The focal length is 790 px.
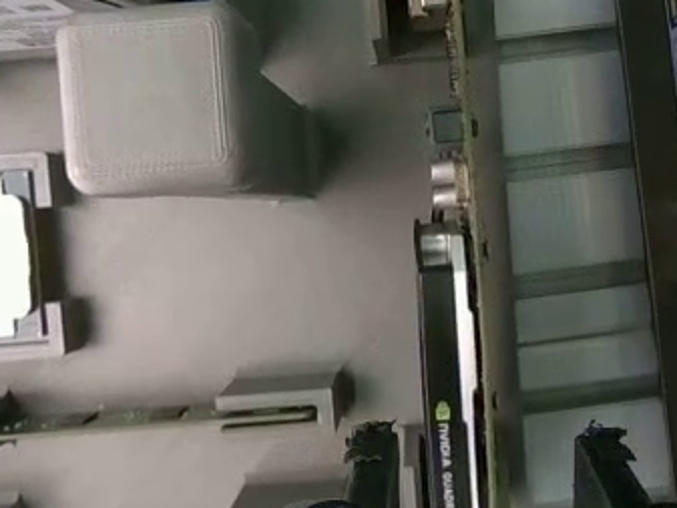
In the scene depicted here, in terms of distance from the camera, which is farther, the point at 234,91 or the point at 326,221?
the point at 326,221

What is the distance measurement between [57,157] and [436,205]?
13.8 cm

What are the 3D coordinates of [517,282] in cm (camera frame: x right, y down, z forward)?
(6.1, 1.0, 26.4)

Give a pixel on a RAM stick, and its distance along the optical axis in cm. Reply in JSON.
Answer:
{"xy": [65, 418], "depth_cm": 26.7}

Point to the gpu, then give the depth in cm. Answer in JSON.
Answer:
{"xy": [463, 332], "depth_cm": 18.5}

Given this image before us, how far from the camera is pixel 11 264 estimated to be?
260 mm

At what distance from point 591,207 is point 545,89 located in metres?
0.04

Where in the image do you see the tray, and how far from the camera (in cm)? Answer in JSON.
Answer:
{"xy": [205, 312], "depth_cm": 27.0}

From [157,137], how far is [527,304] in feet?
0.56

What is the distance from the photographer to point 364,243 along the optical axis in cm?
26.2

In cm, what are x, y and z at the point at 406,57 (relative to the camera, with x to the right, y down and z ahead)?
(2.2, -6.3, 25.1)

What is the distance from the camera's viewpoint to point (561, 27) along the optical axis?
255 millimetres

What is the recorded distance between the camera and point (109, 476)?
0.28 m

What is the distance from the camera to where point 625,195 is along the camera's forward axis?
256 millimetres

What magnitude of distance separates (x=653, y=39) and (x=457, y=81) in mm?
90

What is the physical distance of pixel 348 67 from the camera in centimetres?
25.8

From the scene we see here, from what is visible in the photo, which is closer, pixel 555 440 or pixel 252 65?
pixel 252 65

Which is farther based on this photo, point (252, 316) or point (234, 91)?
point (252, 316)

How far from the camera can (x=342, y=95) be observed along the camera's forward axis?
25.9cm

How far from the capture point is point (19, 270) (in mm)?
260
